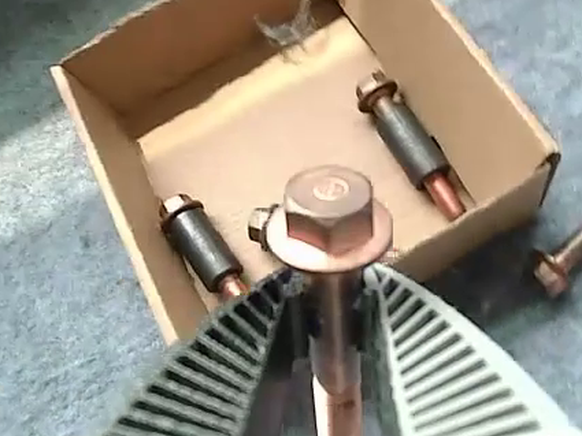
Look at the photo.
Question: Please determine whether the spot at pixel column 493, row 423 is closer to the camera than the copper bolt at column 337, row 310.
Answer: Yes.

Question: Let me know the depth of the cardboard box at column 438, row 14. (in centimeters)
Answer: 23.2cm from the camera.

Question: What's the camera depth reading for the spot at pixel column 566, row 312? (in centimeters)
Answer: Approximately 23.6cm.

